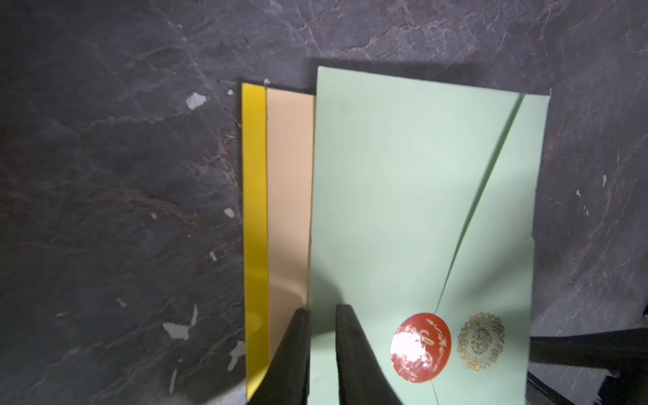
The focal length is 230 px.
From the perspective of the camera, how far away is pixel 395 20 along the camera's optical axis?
4.14 inches

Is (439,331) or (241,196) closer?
(241,196)

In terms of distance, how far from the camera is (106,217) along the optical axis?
0.229 ft

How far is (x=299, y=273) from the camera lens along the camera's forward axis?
9.2 cm

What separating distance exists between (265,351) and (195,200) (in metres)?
0.061

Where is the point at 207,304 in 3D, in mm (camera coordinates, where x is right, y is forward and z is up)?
(-42, 82, -38)

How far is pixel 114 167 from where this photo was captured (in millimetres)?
70

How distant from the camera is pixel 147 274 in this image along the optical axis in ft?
0.245

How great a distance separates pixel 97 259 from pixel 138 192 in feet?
0.072

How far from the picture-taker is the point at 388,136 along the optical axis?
9.7 cm

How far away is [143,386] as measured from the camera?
0.248ft

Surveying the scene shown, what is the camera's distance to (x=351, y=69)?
98mm

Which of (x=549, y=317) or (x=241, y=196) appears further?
(x=549, y=317)

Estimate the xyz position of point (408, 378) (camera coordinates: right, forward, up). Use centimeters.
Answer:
(3.9, 10.4, -7.9)

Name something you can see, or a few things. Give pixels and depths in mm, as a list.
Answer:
- red seal [419,347]: 103 mm
- cream envelope [289,192]: 89 mm
- yellow envelope [255,209]: 85 mm

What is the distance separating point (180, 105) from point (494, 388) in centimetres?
18.4

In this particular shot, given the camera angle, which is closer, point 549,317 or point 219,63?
point 219,63
